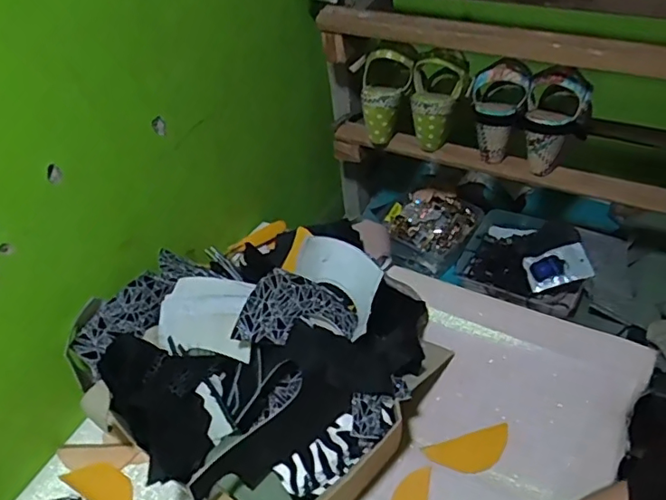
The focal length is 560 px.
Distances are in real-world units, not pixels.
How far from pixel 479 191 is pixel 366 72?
0.443m

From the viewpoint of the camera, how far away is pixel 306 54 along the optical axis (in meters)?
0.904

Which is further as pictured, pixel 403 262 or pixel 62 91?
pixel 403 262

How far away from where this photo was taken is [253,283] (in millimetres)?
663

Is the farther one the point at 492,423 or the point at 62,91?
the point at 492,423

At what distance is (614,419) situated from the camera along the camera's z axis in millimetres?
654

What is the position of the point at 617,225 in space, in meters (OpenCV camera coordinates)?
(0.530, -0.045, 1.025)

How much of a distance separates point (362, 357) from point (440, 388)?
0.535 ft

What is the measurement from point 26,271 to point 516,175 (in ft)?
2.129

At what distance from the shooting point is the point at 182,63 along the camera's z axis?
708 mm

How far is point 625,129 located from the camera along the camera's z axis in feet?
2.729

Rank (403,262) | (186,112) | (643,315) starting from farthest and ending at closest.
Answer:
(403,262) > (643,315) > (186,112)

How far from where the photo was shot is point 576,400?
2.213 feet

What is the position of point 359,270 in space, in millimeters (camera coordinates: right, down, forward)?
(33, 25, 689)

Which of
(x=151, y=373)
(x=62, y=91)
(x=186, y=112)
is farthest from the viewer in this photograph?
(x=186, y=112)

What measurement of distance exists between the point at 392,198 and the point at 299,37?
1.323ft

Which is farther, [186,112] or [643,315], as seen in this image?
[643,315]

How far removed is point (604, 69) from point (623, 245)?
0.368 m

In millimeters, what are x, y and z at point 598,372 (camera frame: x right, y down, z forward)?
(335, 154, 694)

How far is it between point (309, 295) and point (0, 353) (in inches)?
12.84

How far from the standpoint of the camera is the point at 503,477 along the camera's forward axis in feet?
2.058

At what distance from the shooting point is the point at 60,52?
55.8 cm

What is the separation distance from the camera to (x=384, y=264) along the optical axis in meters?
0.810
